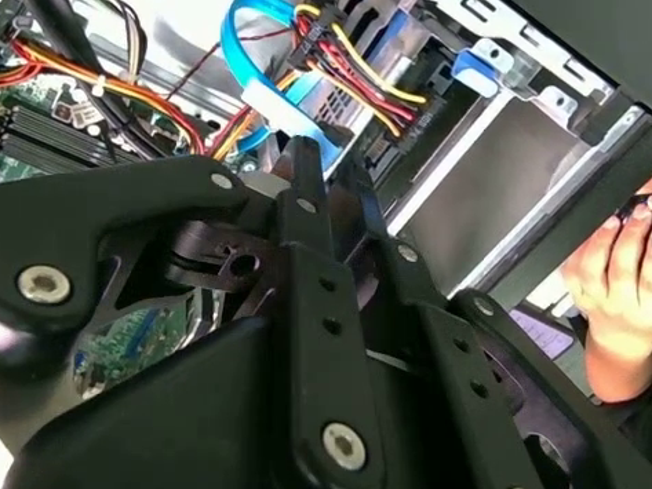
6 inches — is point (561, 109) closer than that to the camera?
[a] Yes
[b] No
b
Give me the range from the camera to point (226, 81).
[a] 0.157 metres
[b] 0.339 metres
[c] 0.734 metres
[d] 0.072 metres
b
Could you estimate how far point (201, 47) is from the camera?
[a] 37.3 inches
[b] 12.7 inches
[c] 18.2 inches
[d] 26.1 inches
b
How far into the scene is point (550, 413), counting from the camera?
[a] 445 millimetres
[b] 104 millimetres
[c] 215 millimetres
b
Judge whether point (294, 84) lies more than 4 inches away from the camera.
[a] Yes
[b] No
a
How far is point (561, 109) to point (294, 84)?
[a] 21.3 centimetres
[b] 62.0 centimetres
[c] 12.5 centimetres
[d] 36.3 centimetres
c
